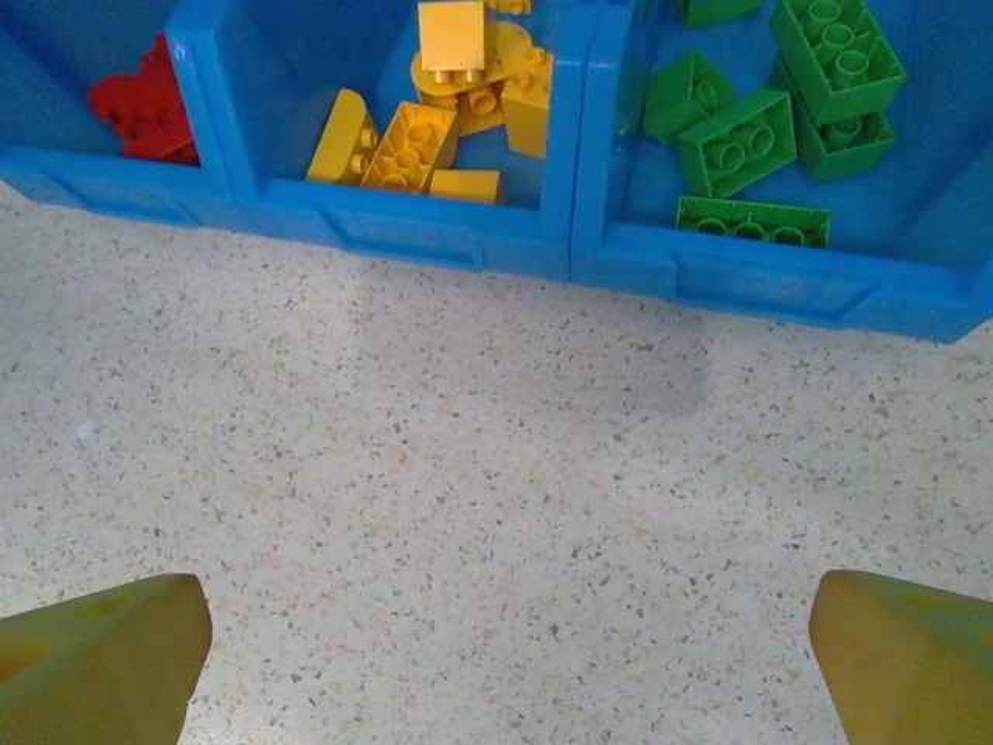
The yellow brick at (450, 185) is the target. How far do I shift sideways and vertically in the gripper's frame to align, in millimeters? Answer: 25 mm left and 28 mm up.
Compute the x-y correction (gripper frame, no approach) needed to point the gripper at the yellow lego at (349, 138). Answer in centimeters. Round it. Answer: 8 cm left and 5 cm up.
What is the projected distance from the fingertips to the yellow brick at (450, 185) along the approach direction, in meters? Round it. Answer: Roughly 0.22 m.
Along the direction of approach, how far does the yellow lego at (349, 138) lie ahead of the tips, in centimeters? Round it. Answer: Roughly 25 cm.
